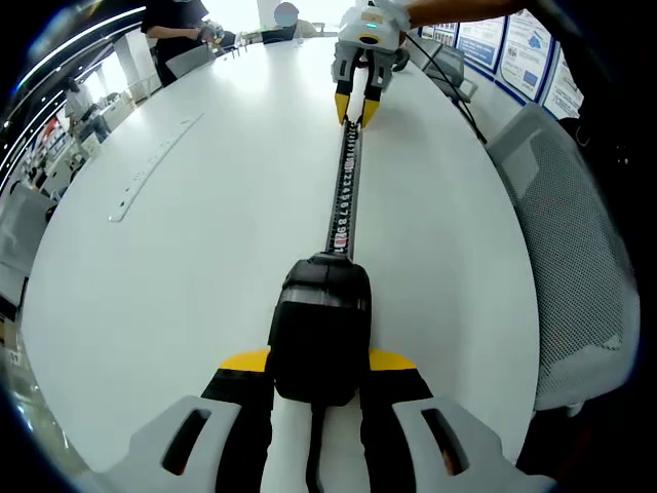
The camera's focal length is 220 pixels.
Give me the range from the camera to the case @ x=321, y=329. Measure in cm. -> 8.2 centimeters from the camera.
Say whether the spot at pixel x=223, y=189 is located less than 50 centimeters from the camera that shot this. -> Yes.
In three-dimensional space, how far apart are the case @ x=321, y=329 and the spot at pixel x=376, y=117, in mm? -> Around 372 millimeters.
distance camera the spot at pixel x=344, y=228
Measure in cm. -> Somewhere near 20.1 centimeters.
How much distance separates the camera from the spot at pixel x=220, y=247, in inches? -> Its depth is about 8.1 inches.
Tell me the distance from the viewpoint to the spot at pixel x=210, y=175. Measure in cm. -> Looks like 25.8 centimeters.
